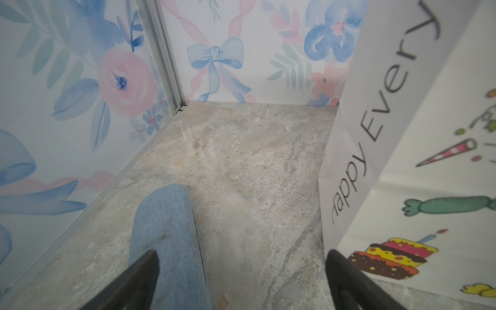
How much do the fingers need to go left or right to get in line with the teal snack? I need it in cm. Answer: Right by 10.7cm
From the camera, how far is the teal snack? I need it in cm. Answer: 9.1cm
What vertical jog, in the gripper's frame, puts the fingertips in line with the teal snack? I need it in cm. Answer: Up by 2.6cm
